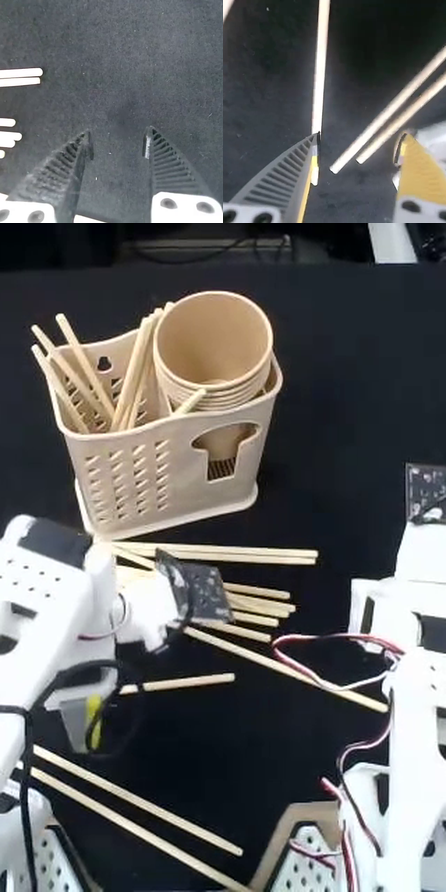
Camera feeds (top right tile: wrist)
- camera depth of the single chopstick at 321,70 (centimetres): 14.8
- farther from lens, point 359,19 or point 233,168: point 233,168
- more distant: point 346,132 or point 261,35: point 346,132
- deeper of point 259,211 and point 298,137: point 298,137
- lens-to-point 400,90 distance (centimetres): 16.3
